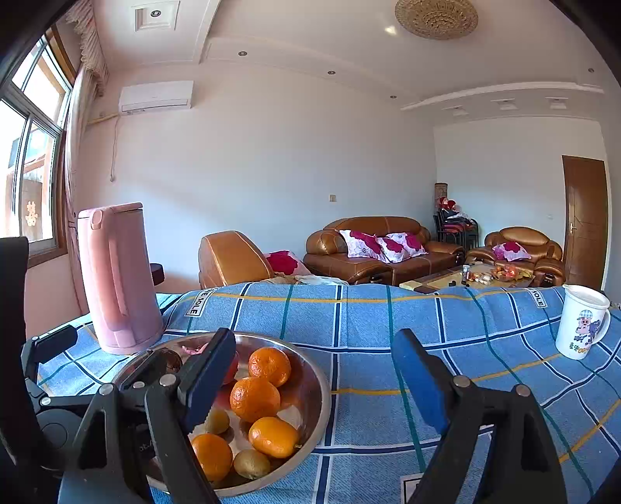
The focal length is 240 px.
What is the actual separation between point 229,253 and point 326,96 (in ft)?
8.719

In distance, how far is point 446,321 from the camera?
311 millimetres

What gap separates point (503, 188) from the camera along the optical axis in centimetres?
288.3

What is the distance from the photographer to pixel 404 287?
1609mm

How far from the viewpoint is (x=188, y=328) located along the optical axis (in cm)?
33.8

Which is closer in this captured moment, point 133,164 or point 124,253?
point 124,253

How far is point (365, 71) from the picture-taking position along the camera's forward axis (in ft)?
7.571

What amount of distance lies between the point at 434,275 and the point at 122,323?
1973 mm

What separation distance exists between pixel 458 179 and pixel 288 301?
14.992 feet

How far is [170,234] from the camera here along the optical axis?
2.035m

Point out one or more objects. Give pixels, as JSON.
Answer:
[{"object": "white mug", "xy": [582, 321]}]

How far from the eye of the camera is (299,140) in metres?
2.545

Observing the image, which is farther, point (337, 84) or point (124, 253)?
point (337, 84)

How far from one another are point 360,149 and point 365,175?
0.382m

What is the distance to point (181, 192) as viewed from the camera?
6.599 ft

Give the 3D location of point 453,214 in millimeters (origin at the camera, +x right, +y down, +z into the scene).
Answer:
(2331, -865, 3408)

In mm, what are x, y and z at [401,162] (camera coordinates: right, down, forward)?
(1448, -1713, 3457)

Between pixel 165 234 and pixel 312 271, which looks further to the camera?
pixel 312 271
